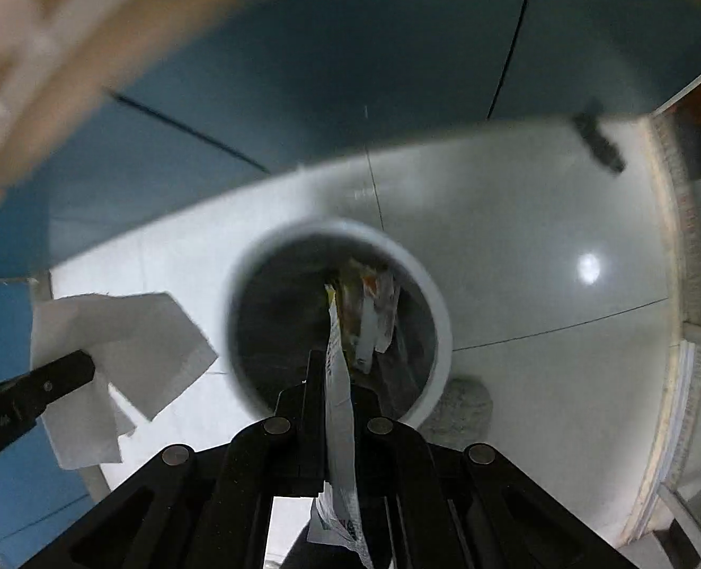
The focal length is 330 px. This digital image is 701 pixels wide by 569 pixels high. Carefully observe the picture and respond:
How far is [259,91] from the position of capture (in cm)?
24.4

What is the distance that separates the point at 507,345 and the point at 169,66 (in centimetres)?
57.4

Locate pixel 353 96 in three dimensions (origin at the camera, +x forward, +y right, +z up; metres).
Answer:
(0.293, 0.005, 0.191)

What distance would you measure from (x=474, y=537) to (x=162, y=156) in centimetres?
42.1

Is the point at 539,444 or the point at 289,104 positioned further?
the point at 539,444

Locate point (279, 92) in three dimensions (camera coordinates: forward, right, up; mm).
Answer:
(256, -62, 175)

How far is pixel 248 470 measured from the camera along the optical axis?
6.2 centimetres

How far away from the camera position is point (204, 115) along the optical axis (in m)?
0.259

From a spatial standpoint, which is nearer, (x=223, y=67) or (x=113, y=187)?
(x=223, y=67)

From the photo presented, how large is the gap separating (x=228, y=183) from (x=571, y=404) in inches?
29.04

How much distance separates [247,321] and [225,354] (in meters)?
0.048

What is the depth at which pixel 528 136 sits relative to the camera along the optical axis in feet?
1.502

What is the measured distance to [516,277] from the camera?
0.488 meters

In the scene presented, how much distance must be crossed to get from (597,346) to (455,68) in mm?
516

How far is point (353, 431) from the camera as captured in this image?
82 millimetres

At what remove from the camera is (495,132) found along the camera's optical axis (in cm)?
46.9

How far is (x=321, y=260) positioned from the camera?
38.7 cm

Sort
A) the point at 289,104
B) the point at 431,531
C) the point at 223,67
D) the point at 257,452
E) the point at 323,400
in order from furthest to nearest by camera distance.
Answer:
the point at 289,104, the point at 223,67, the point at 323,400, the point at 257,452, the point at 431,531

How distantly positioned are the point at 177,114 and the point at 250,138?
116mm

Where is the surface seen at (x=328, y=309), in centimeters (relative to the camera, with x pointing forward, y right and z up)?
(45.1, -3.0, -3.4)

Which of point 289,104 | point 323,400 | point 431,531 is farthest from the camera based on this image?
point 289,104

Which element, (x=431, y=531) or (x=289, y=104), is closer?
(x=431, y=531)

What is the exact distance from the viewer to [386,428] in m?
0.081
